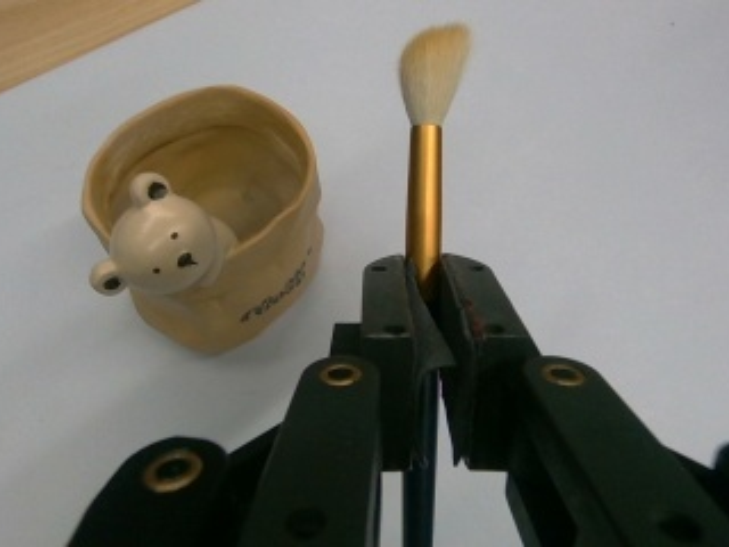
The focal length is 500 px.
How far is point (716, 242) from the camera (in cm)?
26.8
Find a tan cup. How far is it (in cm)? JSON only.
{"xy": [224, 245], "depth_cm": 15.3}
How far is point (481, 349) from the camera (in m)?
0.079
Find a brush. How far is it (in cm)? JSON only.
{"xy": [436, 51], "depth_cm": 11.3}
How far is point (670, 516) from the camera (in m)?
0.049
